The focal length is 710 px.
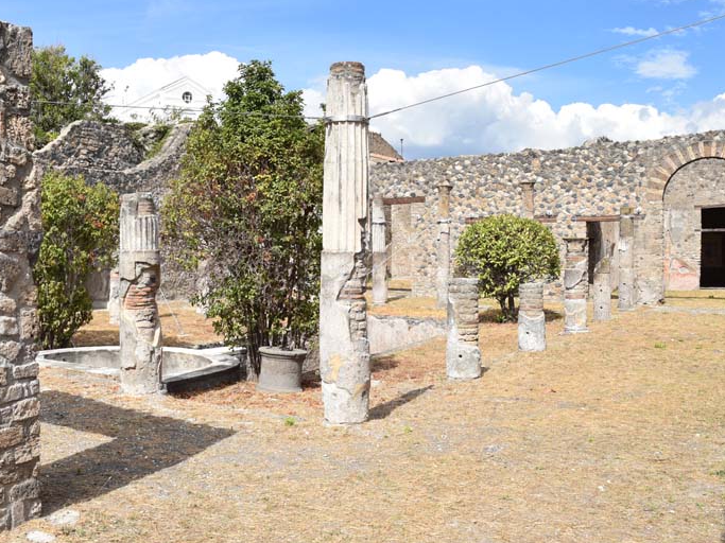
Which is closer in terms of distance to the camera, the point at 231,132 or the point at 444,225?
the point at 231,132

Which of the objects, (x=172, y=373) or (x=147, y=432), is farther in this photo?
(x=172, y=373)

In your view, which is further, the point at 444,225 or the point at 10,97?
the point at 444,225

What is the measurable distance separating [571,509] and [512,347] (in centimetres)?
805

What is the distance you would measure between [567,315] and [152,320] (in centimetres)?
864

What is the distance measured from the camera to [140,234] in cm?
896

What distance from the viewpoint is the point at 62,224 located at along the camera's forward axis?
1181 cm

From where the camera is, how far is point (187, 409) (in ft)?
26.6

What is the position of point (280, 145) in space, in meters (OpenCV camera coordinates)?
(-1.14, -1.75, 9.84)

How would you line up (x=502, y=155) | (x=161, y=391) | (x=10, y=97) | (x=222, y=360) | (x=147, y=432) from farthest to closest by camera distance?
(x=502, y=155), (x=222, y=360), (x=161, y=391), (x=147, y=432), (x=10, y=97)

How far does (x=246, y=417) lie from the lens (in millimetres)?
7718

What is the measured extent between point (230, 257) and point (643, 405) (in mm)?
5493

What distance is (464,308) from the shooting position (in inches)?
397

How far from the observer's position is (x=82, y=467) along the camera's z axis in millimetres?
5745

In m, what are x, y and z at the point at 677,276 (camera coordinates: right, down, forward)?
(10.88, 0.15, 25.72)

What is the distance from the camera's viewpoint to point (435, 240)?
23.6m

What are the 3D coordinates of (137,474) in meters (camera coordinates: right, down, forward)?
(-1.80, 1.62, 5.62)

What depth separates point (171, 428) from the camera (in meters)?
7.17

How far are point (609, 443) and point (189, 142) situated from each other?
7.21m

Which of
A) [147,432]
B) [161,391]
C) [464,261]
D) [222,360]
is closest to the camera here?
[147,432]

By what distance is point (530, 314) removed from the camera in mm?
12397

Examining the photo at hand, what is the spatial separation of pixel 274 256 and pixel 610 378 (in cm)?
481

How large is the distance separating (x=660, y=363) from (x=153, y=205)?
7580 mm
